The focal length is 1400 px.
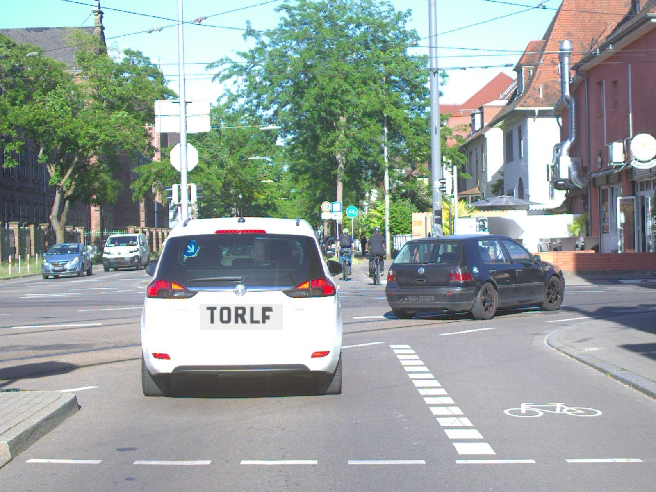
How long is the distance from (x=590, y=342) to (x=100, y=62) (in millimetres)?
63824

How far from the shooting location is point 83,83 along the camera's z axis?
259 ft

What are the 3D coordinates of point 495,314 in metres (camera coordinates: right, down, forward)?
(2.69, 1.09, 22.50)

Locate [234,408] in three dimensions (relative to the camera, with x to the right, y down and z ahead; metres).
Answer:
(-0.81, 1.39, 12.10)

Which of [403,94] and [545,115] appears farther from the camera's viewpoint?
[403,94]

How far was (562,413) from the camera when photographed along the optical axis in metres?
11.6

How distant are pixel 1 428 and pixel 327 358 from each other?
9.96 feet

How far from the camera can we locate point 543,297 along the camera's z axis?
2368 cm

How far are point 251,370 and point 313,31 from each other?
68.3m

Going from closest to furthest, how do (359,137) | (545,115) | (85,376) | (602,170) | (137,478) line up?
(137,478)
(85,376)
(602,170)
(545,115)
(359,137)

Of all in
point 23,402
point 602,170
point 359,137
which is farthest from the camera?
point 359,137

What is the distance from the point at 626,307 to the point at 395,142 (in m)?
53.2

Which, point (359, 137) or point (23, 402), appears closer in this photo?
point (23, 402)

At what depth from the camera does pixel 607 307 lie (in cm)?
2501

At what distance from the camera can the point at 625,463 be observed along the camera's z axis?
9042 millimetres

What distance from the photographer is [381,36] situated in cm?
7855

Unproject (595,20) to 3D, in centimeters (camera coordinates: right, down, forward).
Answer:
(1362, -1143, 7140)

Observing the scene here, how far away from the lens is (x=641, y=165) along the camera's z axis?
46233 mm

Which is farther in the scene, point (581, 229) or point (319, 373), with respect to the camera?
point (581, 229)

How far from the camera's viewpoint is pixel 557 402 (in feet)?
40.5

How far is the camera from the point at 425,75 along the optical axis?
7718cm

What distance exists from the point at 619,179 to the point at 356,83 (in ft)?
89.9

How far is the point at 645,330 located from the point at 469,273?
3907 millimetres
